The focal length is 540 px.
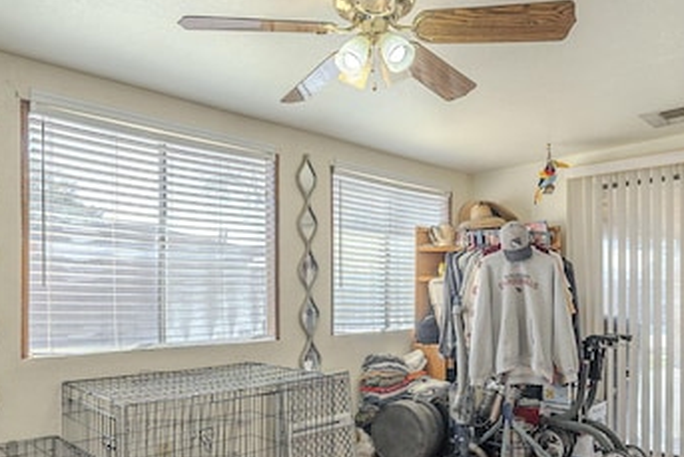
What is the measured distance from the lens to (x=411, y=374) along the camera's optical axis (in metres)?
4.21

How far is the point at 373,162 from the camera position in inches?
174

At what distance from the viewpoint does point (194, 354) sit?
10.4 ft

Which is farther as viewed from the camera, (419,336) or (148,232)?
(419,336)

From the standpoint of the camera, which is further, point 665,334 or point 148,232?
point 665,334

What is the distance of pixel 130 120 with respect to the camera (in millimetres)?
3050

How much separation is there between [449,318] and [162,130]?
220 centimetres

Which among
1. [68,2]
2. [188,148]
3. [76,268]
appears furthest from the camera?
[188,148]

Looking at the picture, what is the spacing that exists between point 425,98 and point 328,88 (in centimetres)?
58

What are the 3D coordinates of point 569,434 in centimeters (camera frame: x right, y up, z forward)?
(162, -148, 375)

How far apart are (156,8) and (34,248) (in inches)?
51.2

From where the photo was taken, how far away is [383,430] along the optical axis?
12.3 feet

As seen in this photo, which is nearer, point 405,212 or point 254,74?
point 254,74

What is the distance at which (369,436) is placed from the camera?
3.86 meters

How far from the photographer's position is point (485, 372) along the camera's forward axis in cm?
336

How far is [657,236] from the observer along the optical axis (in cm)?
399

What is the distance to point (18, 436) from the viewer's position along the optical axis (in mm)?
2467

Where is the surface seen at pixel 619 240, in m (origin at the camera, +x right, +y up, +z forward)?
(2.12, -0.11, 4.16)

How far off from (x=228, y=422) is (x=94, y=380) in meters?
0.82

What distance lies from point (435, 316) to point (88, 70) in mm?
3079

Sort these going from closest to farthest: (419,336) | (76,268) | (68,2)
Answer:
1. (68,2)
2. (76,268)
3. (419,336)

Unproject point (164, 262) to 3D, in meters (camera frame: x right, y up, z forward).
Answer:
(-1.03, -0.21, 3.12)

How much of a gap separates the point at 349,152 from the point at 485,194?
160 centimetres
